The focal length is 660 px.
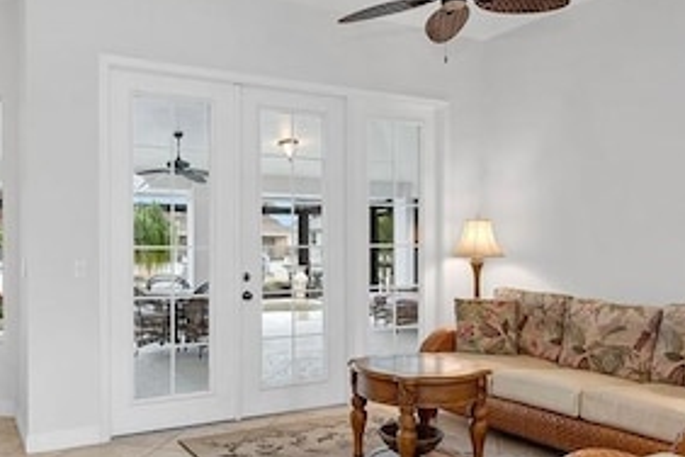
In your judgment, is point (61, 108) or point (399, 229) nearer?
point (61, 108)

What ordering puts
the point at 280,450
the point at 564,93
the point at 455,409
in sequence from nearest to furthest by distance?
1. the point at 455,409
2. the point at 280,450
3. the point at 564,93

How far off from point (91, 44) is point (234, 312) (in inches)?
79.1

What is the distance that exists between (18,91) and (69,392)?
2.06m

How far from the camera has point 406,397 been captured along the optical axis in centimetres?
313

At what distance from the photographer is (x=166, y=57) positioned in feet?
14.3

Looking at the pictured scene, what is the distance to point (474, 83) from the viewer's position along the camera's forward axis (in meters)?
5.82

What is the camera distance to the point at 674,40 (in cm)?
458

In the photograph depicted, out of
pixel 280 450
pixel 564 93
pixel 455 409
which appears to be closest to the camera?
pixel 455 409

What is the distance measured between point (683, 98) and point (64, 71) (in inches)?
156

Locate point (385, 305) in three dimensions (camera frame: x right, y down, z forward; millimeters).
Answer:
(318, 621, 5336)

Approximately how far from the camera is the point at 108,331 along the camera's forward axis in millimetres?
4149

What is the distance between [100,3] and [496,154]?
11.0 feet

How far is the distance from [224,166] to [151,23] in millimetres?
1052

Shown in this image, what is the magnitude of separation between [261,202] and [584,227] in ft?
7.87

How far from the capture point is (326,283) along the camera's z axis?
16.6 ft

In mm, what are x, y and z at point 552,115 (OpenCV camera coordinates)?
(1603, -866, 5338)

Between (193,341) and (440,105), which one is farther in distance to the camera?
(440,105)

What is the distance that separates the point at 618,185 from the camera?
489 centimetres

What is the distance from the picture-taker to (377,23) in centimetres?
523

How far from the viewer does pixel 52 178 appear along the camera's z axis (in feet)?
13.0

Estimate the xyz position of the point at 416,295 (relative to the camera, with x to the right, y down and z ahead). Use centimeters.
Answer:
(58, 56, 550)

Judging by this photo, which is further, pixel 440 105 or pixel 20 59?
pixel 440 105
